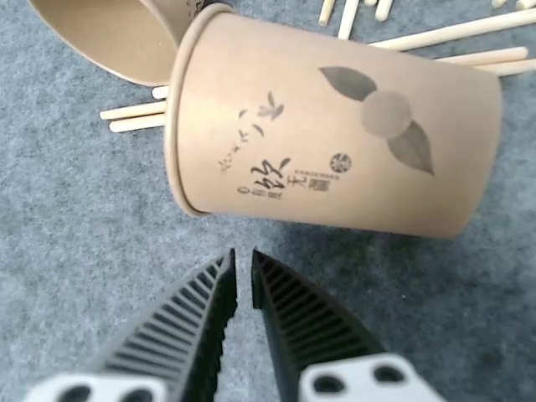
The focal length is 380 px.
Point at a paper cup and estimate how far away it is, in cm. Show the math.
Position in the image: (335, 142)
Endpoints: (166, 100), (488, 176)
Span in the image = sqrt((488 - 166)**2 + (176 - 100)**2) = 331 px
Physical span ~ 8.0 cm
Depth = focal length * physical span / span in the image = 380 * 8.0 / 331 = 9.2 cm
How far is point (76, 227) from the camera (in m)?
0.177
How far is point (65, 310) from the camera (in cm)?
16.7
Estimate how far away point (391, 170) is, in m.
0.091
